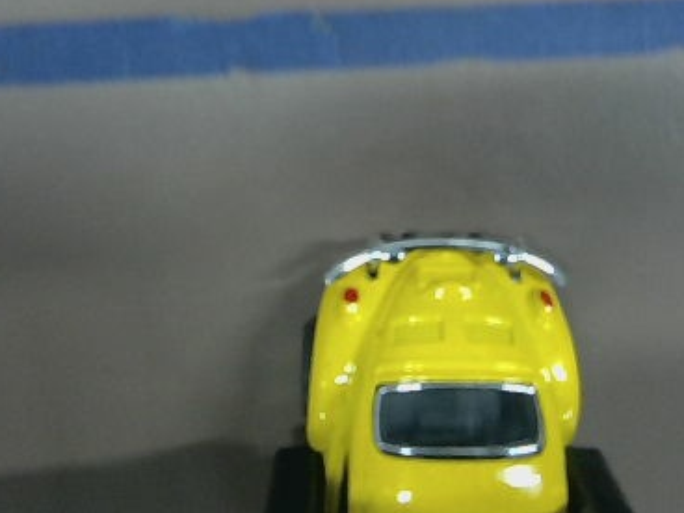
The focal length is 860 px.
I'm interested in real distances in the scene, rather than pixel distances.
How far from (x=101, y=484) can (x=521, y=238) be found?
0.097 meters

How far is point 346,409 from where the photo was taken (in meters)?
0.147

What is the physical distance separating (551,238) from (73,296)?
93mm

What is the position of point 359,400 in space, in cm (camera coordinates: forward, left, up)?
(14.1, -0.3, -2.3)

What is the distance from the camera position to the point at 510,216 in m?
0.166

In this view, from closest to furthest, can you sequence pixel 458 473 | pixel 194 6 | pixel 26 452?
pixel 458 473
pixel 194 6
pixel 26 452

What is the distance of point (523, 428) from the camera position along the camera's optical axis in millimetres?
138

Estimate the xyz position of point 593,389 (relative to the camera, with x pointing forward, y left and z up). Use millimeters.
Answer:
(175, -51, -27)

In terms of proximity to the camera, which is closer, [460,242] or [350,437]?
[350,437]

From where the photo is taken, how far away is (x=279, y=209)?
16.4 centimetres

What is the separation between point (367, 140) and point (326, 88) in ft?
0.041

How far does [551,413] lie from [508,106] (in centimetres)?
5.7

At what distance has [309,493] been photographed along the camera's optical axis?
0.143 metres

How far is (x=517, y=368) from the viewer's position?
0.142 meters

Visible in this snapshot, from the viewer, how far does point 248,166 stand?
162mm

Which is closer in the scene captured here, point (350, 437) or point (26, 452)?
point (350, 437)

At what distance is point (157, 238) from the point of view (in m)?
0.165

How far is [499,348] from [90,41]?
9.0 centimetres

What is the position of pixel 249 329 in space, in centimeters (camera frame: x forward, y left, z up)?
(17.1, 1.8, -1.4)

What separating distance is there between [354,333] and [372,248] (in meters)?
0.020

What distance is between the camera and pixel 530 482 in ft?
0.438

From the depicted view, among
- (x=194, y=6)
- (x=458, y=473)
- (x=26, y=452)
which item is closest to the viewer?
(x=458, y=473)

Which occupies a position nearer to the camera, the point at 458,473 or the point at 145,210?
the point at 458,473
